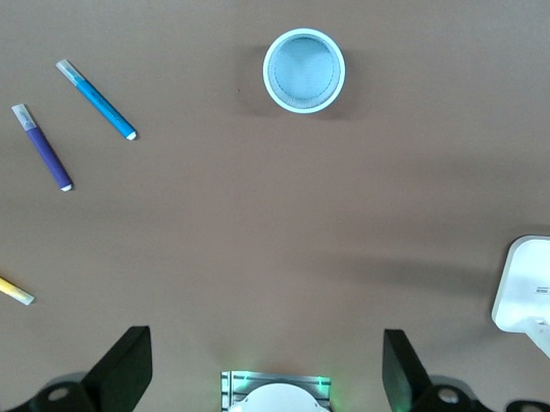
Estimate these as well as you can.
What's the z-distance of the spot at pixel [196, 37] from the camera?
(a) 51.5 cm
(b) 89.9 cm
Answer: (a) 51.5 cm
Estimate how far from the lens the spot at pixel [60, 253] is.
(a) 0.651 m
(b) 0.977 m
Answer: (a) 0.651 m
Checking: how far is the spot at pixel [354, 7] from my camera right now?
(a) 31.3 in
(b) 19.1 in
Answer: (b) 19.1 in
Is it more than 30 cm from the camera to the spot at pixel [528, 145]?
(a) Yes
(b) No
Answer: (a) Yes
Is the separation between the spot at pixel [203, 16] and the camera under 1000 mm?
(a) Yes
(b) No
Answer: (a) Yes
